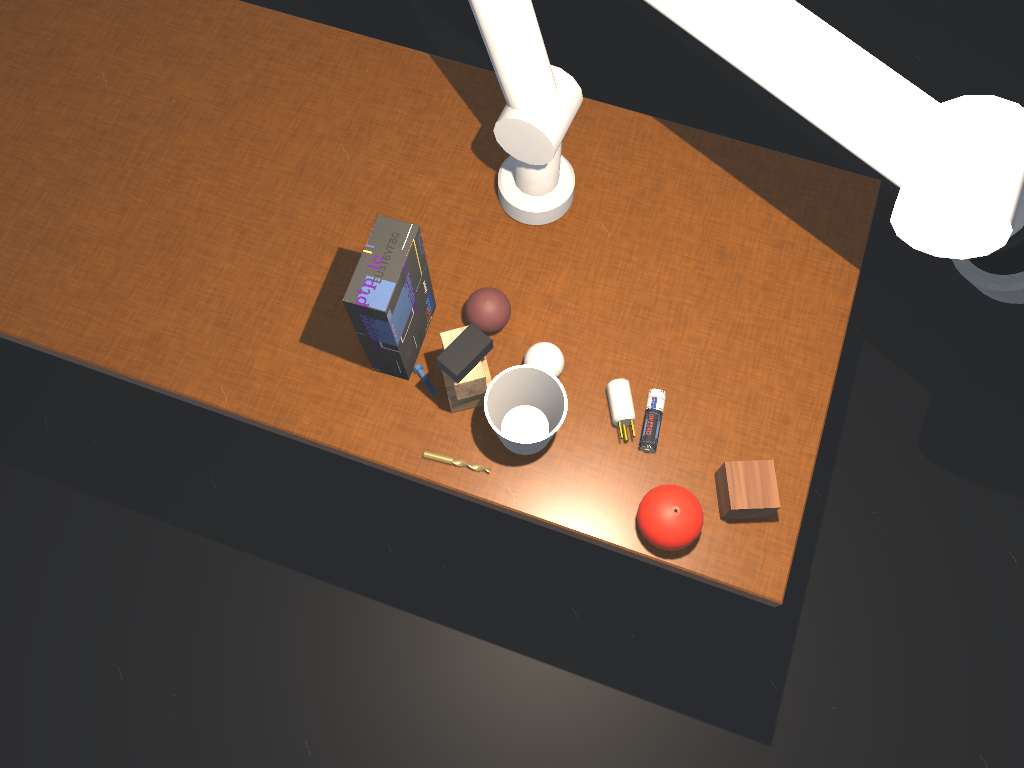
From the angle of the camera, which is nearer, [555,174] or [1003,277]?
[1003,277]

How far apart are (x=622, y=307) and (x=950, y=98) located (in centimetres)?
150.4

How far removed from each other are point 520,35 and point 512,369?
30.4cm

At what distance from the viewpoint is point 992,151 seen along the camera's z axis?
488 mm

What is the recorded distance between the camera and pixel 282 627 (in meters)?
1.565

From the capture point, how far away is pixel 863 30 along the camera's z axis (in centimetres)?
205.1

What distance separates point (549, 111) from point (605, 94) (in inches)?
49.44

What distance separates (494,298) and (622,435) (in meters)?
0.196

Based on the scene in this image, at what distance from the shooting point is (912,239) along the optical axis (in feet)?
1.749

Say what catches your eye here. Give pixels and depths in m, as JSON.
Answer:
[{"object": "box", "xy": [391, 297], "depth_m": 0.751}, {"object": "battery", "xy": [652, 420], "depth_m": 0.868}]

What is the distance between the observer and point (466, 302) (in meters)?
0.903

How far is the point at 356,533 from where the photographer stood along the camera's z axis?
162.5cm

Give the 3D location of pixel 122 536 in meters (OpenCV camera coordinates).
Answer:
(-0.754, 0.295, 1.626)

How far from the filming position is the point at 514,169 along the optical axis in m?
0.932

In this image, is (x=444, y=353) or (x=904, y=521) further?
(x=904, y=521)

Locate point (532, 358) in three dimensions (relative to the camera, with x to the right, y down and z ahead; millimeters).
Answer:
(21, -26, 872)

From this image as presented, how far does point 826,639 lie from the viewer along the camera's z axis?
1.551m

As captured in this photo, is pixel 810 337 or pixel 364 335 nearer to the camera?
pixel 364 335
